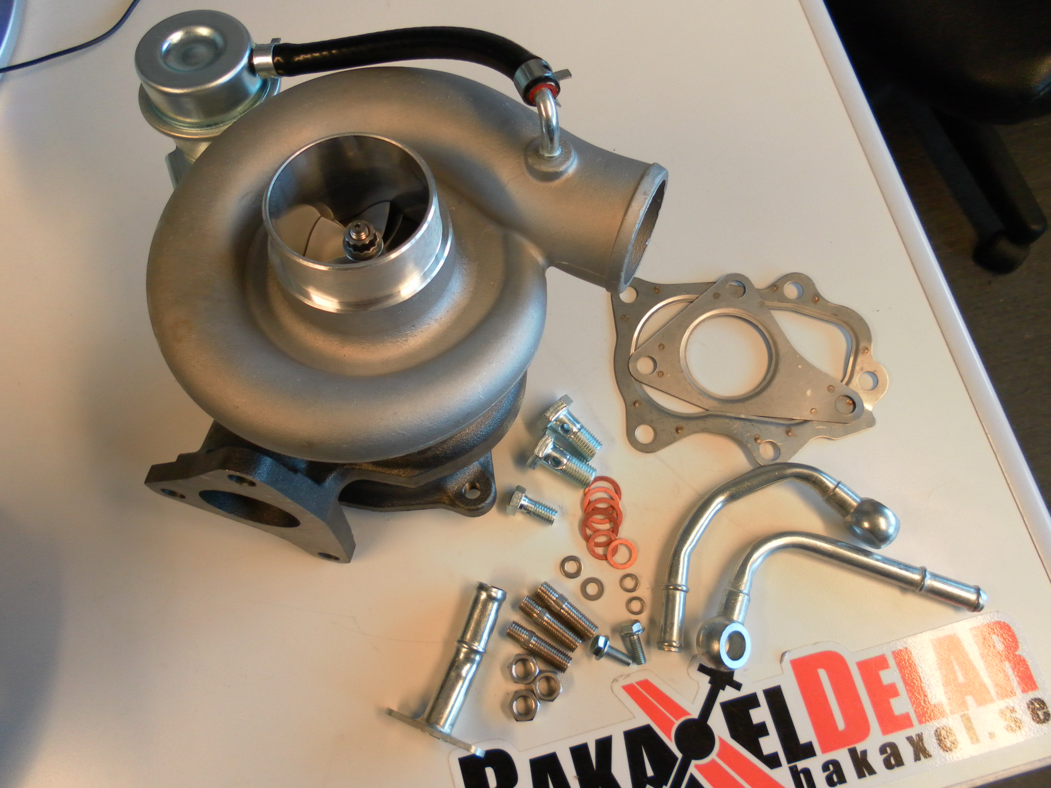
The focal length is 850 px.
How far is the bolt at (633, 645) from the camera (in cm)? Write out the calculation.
Edge pixels: (628, 621), (643, 664)
True size: about 2.3 cm
Size in the image = sqrt((643 - 628)^2 + (664 - 621)^2) = 46 px
Distance = focal length * true size / size in the image = 850 * 2.3 / 46 = 42.5 cm
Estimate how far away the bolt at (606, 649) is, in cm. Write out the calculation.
Edge pixels: (595, 636), (630, 665)
True size: about 2.3 cm
Size in the image = sqrt((630 - 595)^2 + (665 - 636)^2) = 45 px
Distance = focal length * true size / size in the image = 850 * 2.3 / 45 = 43.4 cm
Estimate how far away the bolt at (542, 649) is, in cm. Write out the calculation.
Edge pixels: (508, 627), (568, 666)
True size: about 3.6 cm
Size in the image = sqrt((568 - 508)^2 + (666 - 627)^2) = 72 px
Distance = focal length * true size / size in the image = 850 * 3.6 / 72 = 42.5 cm
